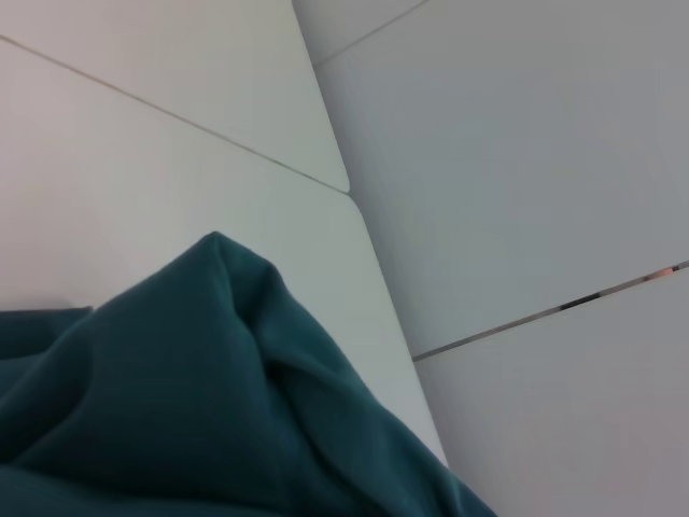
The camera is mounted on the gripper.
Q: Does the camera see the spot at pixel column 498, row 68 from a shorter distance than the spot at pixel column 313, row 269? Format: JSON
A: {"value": false}
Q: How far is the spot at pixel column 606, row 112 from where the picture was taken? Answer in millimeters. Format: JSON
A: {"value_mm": 675}
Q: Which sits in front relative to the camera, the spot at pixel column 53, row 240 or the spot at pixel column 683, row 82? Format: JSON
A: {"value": "spot at pixel column 53, row 240"}
